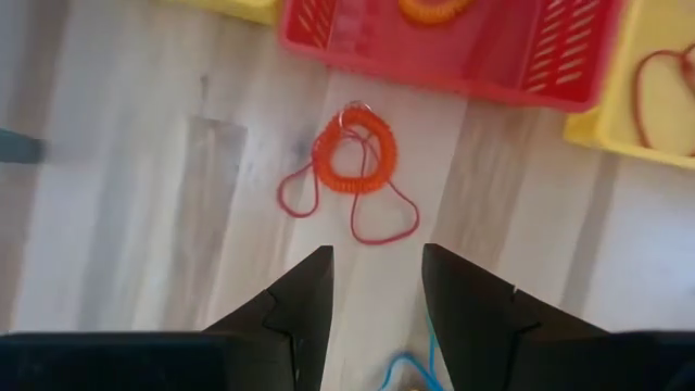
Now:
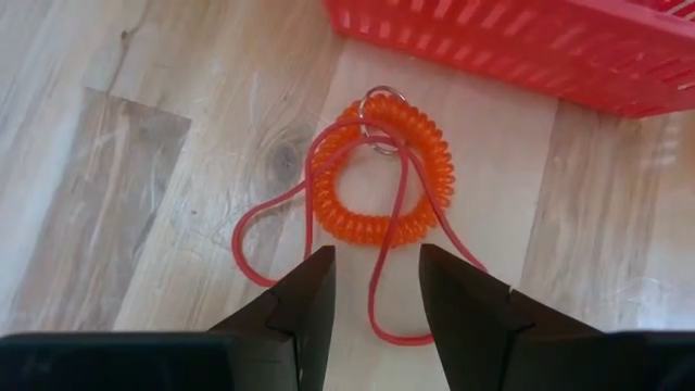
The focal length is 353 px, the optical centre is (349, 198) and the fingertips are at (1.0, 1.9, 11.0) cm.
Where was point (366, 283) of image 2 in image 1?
[348, 214]
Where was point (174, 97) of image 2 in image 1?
[236, 114]
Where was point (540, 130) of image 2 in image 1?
[455, 117]
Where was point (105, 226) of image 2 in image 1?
[211, 192]
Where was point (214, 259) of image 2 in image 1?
[269, 204]
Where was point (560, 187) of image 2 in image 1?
[467, 152]
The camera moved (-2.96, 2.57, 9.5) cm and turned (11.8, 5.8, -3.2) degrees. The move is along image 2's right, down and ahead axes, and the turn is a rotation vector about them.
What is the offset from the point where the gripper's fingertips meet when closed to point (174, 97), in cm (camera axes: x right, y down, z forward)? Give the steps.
Match in image 1: (236, 114)
Lens distortion: small
Without the rotation = (236, 114) rotated by (-11.8, -5.8, 3.2) degrees = (202, 179)
Disparity in y = 179 − 97 = 82 px
Pixels from centre = 179 − 198 = -19 px
Depth = (focal length × move down − pixels from centre × move ahead) ÷ disparity = (353 × 2.57 − (-19) × 9.5) ÷ 82 = (907.21 − (-180.5)) ÷ 82 = 1087.71 ÷ 82 = 13.3 cm
Right of the camera = (x − centre x) × depth ÷ focal length = (174 − 349) × 13.3 ÷ 353 = -6.6 cm
Down from the camera = (y − centre y) × depth ÷ focal length = (97 − 198) × 13.3 ÷ 353 = -3.8 cm
Offset = (right, down, depth) − fingertips = (-6.6, -3.8, 13.3) − (1.0, 1.9, 11.0) = (-7.6, -5.7, 2.3) cm
Between the fingers? no
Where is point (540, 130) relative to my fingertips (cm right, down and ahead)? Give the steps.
Match in image 1: (455, 117)
Lens distortion: small
Without the rotation = (455, 117) rotated by (-11.8, -5.8, 3.2) degrees = (417, 197)
Disparity in x = 417 − 540 = -123 px
Pixels from centre = 417 − 349 = 68 px
Depth = (focal length × move right − pixels from centre × move ahead) ÷ disparity = (353 × (-2.96) − 68 × 9.5) ÷ (-123) = (-1044.88 − 646) ÷ (-123) = -1690.88 ÷ (-123) = 13.7 cm
Right of the camera = (x − centre x) × depth ÷ focal length = (540 − 349) × 13.7 ÷ 353 = 7.4 cm
Down from the camera = (y − centre y) × depth ÷ focal length = (130 − 198) × 13.7 ÷ 353 = -2.6 cm
Offset = (right, down, depth) − fingertips = (7.4, -2.6, 13.7) − (1.0, 1.9, 11.0) = (6.4, -4.5, 2.7) cm
Between the fingers? no
